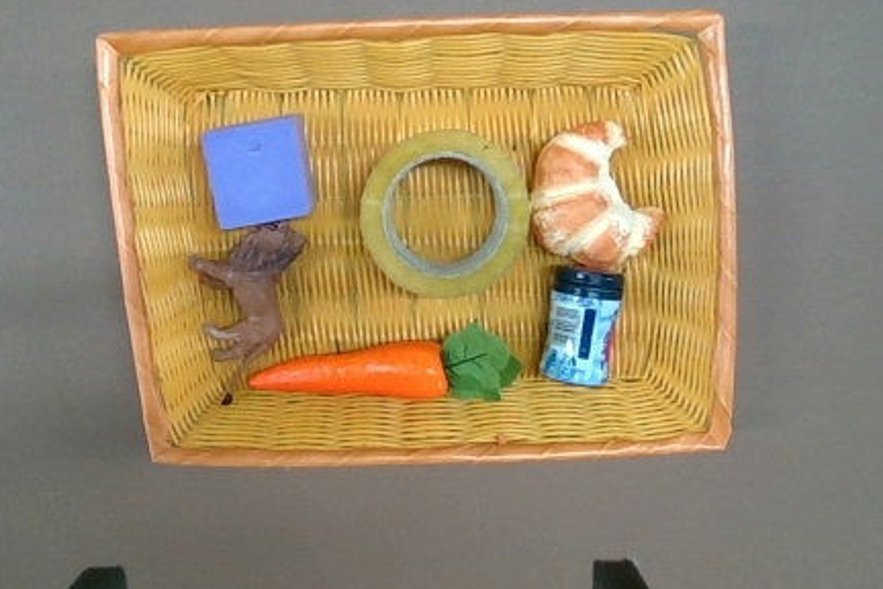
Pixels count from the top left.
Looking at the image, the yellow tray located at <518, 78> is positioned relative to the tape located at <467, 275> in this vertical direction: up.
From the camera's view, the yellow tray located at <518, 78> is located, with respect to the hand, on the right.
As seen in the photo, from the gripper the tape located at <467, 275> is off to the right.
